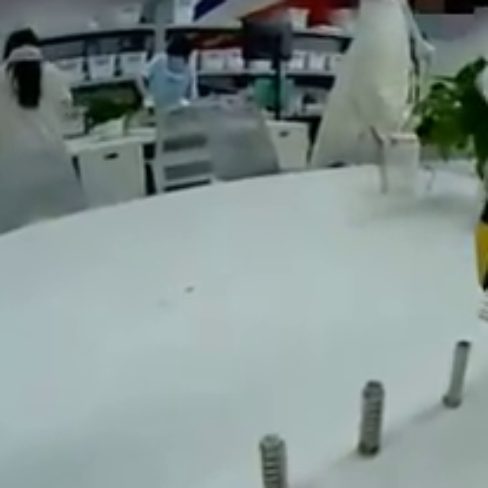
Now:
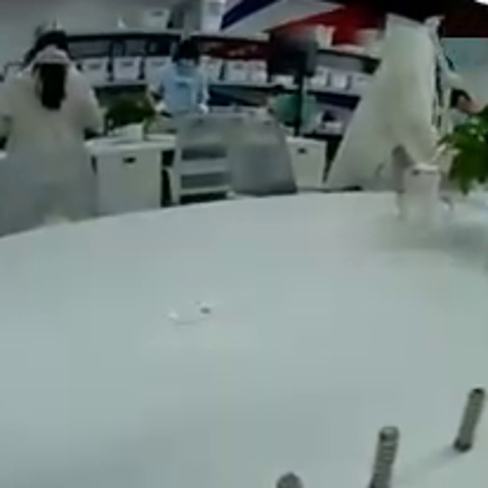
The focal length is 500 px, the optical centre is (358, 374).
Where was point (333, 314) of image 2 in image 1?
[317, 285]
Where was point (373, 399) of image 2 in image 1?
[357, 360]
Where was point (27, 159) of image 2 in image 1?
[7, 162]
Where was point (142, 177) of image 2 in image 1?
[125, 172]
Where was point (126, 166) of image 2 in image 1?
[108, 162]
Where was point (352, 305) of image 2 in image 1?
[336, 274]
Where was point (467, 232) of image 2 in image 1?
[449, 197]
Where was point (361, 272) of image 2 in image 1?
[344, 243]
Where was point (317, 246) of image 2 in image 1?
[299, 221]
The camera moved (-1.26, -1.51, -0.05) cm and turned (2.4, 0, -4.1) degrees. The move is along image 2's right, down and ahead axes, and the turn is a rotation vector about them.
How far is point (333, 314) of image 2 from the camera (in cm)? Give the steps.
Same point in image 1: (317, 285)
Lens distortion: small
Corrected for the turn = (317, 285) rotated by (-2.4, 0, 4.1) degrees = (323, 304)
Parallax in x = 323 − 333 = -10 px
Pixels from centre = 323 − 358 = -35 px
Depth = (focal length × move right − pixels from centre × move ahead) / parallax = (500 × (-1.26) − (-35) × (-0.05)) / (-10) = (-630 − 1.75) / (-10) = -631.75 / (-10) = 63.2 cm
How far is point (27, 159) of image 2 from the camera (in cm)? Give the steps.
Same point in image 1: (7, 162)
Lens distortion: too large to triangulate
Estimated depth ≈ 103.4 cm
